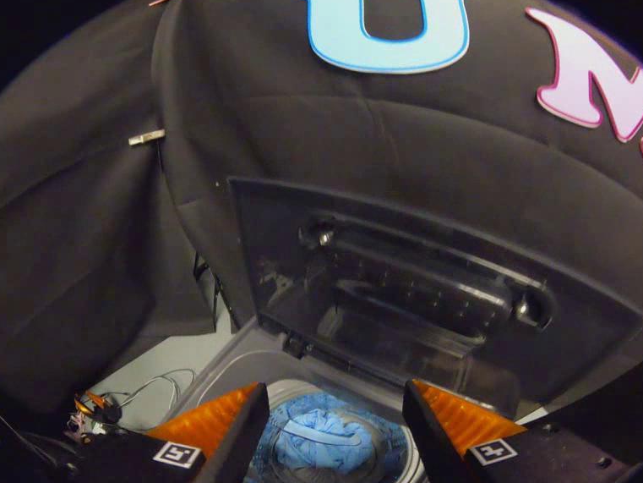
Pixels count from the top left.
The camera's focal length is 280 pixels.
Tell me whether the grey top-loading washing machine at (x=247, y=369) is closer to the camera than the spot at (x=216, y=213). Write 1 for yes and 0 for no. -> 1
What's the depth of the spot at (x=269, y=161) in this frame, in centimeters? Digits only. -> 61.1
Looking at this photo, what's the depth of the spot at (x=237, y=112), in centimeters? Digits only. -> 57.1
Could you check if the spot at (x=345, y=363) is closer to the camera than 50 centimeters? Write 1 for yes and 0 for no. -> 1
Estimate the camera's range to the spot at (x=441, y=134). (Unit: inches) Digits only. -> 15.4
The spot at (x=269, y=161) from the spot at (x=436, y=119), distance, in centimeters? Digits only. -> 37.6
